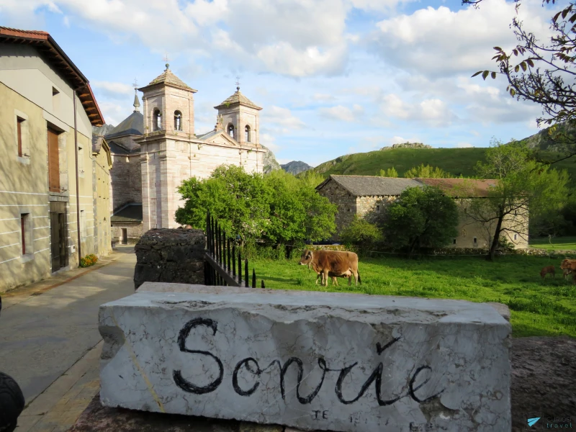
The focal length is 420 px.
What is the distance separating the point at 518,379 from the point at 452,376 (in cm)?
152

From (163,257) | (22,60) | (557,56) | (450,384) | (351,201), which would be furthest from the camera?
(351,201)

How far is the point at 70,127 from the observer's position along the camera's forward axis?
59.8 feet

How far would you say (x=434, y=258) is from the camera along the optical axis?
34469 millimetres

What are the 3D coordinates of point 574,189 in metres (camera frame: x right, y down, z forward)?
(34.80, -3.28, 50.53)

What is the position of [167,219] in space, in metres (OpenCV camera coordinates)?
(-10.66, 0.35, 36.72)

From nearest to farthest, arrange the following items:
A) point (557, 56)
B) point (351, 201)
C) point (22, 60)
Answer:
point (557, 56)
point (22, 60)
point (351, 201)

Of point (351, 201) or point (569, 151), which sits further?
point (351, 201)

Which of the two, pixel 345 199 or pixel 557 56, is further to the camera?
pixel 345 199

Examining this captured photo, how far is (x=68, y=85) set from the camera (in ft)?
59.3

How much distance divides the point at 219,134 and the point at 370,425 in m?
39.2

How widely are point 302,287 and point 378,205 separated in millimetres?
21803

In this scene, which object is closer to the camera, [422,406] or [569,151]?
[422,406]

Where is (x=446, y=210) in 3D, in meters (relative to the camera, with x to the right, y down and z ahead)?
(13.25, -0.45, 34.84)

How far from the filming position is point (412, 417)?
2619 mm

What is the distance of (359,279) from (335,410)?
54.2 feet

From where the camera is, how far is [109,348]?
9.56 feet

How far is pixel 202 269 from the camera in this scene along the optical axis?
598 centimetres

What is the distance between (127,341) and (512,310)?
13.4m

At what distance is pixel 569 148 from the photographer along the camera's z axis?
6418 millimetres

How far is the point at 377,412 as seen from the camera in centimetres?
266

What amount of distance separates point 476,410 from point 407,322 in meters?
0.68

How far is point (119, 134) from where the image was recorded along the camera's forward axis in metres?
48.5
